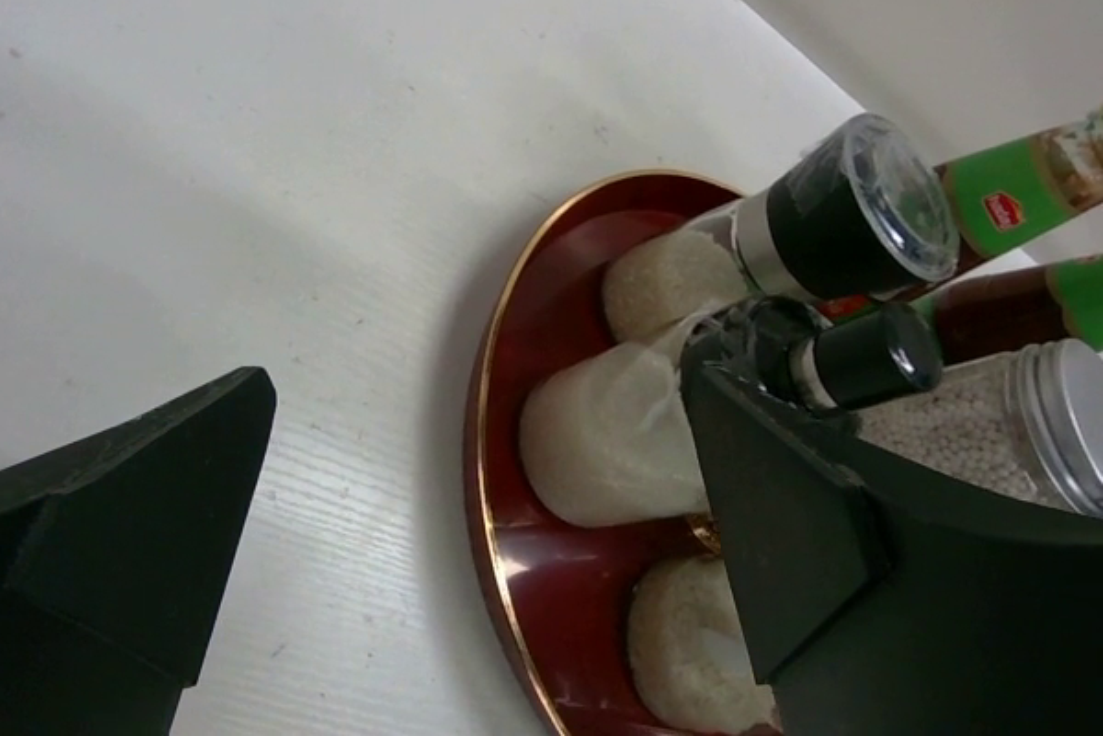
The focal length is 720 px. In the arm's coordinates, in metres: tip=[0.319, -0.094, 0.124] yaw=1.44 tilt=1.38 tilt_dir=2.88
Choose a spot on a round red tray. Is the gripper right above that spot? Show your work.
Round red tray: at (557, 580)
Spot straight below the gripper: (292, 482)
Gap right in the picture ≈ 0.105 m
Gap up in the picture ≈ -0.025 m
Picture right, in the arm's axes = (cos(yaw), sin(yaw)) = (cos(1.44), sin(1.44)) = (0.130, 0.991)
Picture up, in the arm's axes = (-sin(yaw), cos(yaw)) = (-0.991, 0.130)
Move = gap right × picture right + gap up × picture up = 0.105 × (0.130, 0.991) + (-0.025) × (-0.991, 0.130) = (0.038, 0.101) m
New position = tip + move = (0.319, -0.094) + (0.038, 0.101) = (0.357, 0.007) m
Distance to move = √(0.038² + 0.101²) = 0.108 m
Lined up (within 0.02 m)? 0.108 ≥ 0.02, so no
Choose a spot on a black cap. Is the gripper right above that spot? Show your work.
Black cap: at (879, 357)
Spot straight below the gripper: (292, 482)
Gap right in the picture ≈ 0.099 m
Gap up in the picture ≈ 0.017 m
Picture right, in the arm's axes = (cos(yaw), sin(yaw)) = (cos(1.44), sin(1.44)) = (0.130, 0.991)
Picture up, in the arm's axes = (-sin(yaw), cos(yaw)) = (-0.991, 0.130)
Move = gap right × picture right + gap up × picture up = 0.099 × (0.130, 0.991) + 0.017 × (-0.991, 0.130) = (-0.004, 0.100) m
New position = tip + move = (0.319, -0.094) + (-0.004, 0.100) = (0.315, 0.006) m
Distance to move = √((-0.004)² + 0.100²) = 0.100 m
Lined up (within 0.02 m)? 0.100 ≥ 0.02, so no
